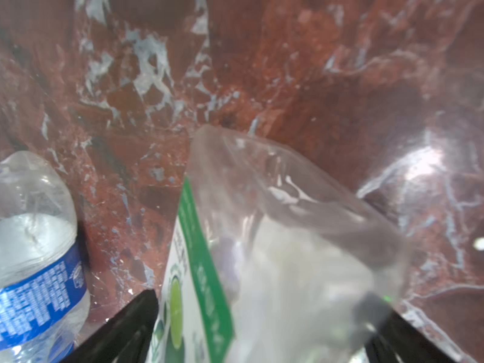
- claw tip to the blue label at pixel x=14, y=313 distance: 11.9 centimeters
